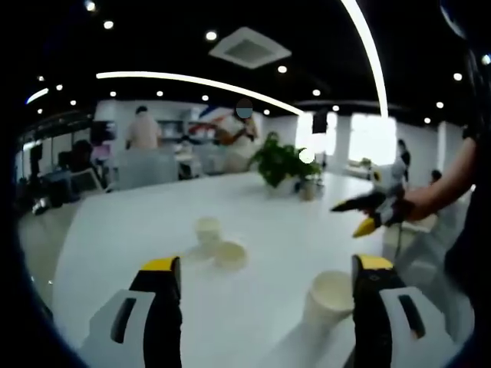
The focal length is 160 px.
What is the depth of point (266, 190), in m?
0.976
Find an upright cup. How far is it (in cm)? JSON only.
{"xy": [207, 231], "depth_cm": 34.1}
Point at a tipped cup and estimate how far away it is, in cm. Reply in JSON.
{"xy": [230, 254], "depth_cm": 32.6}
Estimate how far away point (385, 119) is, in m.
3.598
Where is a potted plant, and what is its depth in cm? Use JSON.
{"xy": [282, 162], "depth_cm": 79.2}
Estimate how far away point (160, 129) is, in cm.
395.0
